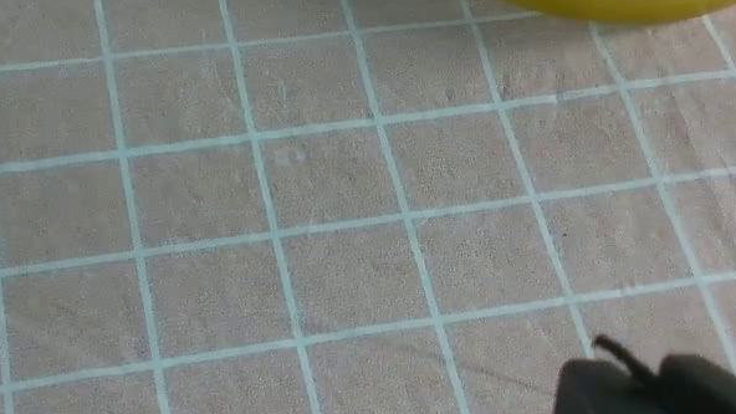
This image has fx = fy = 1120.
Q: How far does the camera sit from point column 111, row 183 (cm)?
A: About 38.6 centimeters
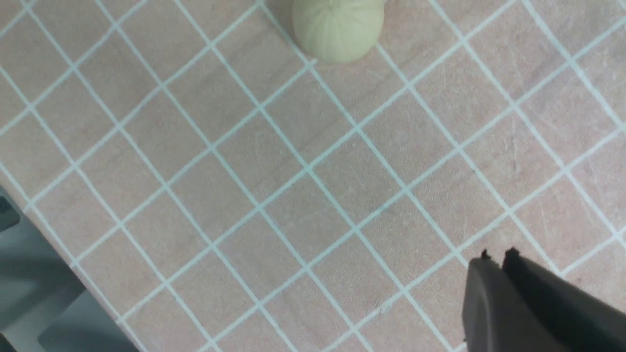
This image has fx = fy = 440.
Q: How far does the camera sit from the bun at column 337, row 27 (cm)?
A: About 23.9 centimeters
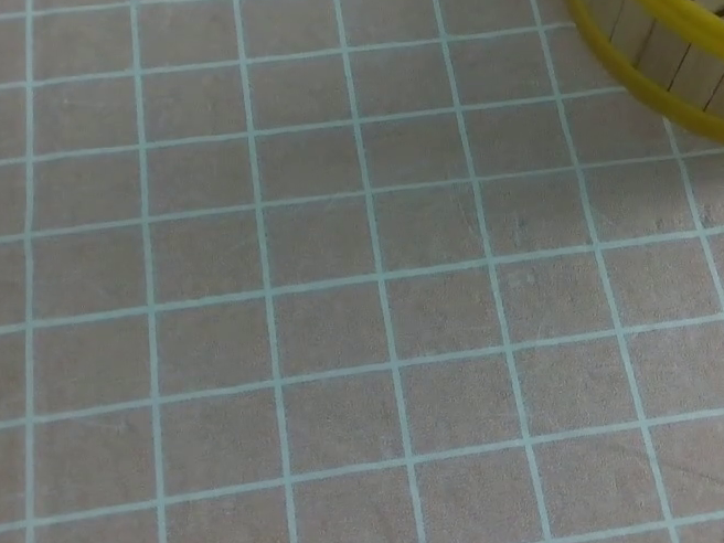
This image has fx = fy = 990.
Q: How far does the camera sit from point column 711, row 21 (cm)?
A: About 39.8 centimeters
